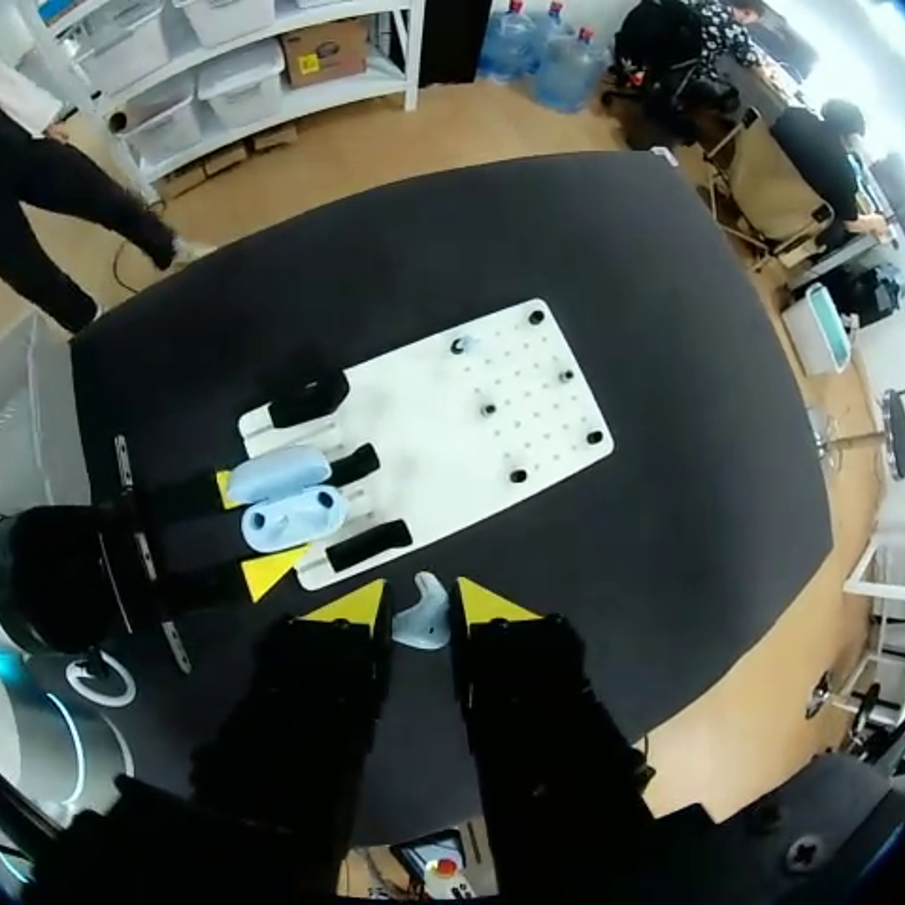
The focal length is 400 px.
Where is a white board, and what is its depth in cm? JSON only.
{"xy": [417, 400], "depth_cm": 32.8}
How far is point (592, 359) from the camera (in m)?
0.36
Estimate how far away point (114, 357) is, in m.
0.31
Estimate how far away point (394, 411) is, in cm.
32.5
